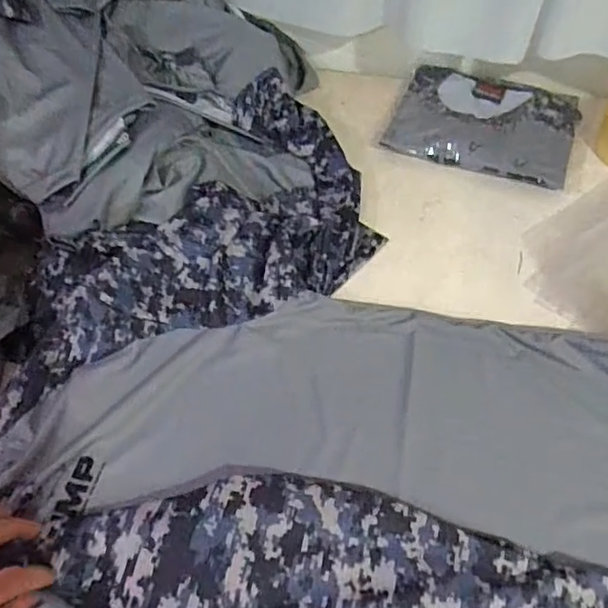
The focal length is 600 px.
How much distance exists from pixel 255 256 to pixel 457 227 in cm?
22.7

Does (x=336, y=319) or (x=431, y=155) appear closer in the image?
(x=336, y=319)

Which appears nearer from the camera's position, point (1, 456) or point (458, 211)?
point (1, 456)

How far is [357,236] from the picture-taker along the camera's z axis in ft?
2.08

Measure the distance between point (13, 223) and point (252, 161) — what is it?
0.26 m

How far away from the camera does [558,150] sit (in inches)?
28.20

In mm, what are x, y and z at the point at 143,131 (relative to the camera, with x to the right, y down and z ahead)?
(-158, -170, 587)

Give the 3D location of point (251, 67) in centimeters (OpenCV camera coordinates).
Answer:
(-6.6, -29.8, 75.1)

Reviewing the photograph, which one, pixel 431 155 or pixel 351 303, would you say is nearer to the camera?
pixel 351 303

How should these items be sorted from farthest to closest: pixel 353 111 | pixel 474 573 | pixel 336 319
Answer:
1. pixel 353 111
2. pixel 336 319
3. pixel 474 573

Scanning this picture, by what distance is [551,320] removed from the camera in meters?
0.57

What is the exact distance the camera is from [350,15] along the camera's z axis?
755 millimetres

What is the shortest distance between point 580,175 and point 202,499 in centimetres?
55.7

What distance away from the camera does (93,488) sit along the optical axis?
18.46 inches

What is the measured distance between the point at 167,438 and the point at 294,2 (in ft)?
1.91

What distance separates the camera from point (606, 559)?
444 millimetres

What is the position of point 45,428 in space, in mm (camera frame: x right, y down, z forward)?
(-216, 104, 496)

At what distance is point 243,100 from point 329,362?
0.35 m

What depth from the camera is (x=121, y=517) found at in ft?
1.45

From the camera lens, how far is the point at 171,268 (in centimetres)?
59.4

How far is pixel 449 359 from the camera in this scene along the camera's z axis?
0.54 metres

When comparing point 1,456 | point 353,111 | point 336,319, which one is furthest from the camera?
point 353,111

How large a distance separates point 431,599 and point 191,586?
166 mm
